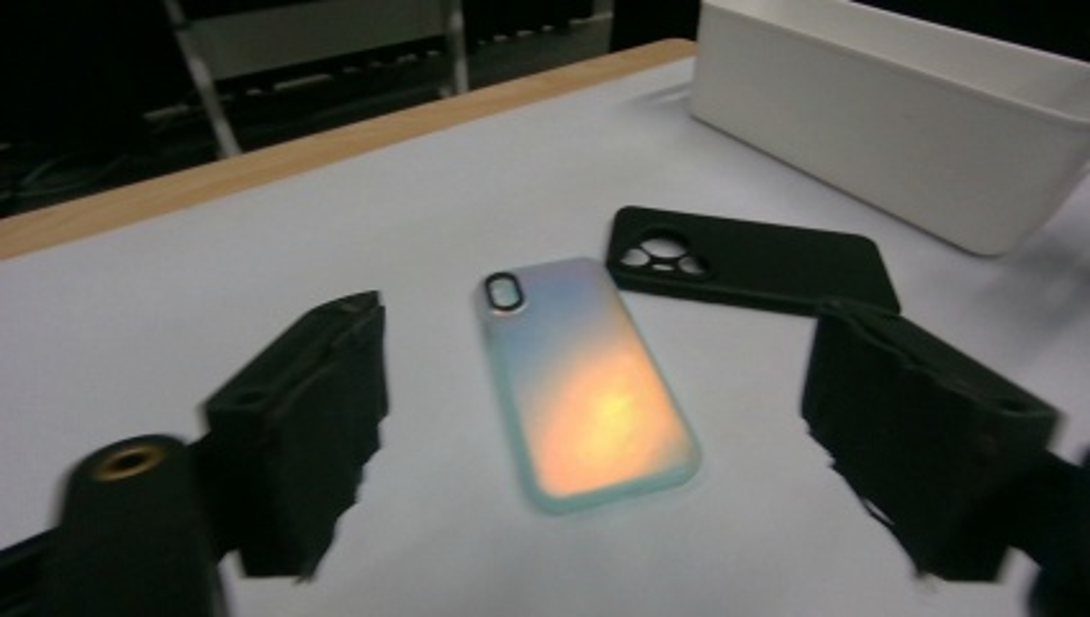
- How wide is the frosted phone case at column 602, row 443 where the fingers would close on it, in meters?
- Approximately 0.078 m
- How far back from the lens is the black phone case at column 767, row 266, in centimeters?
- Approximately 32.7 cm
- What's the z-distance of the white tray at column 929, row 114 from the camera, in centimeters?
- Approximately 33.4 cm
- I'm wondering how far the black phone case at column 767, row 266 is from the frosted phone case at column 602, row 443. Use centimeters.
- Approximately 15.6 cm
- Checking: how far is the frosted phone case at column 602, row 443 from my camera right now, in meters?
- Approximately 0.248 m
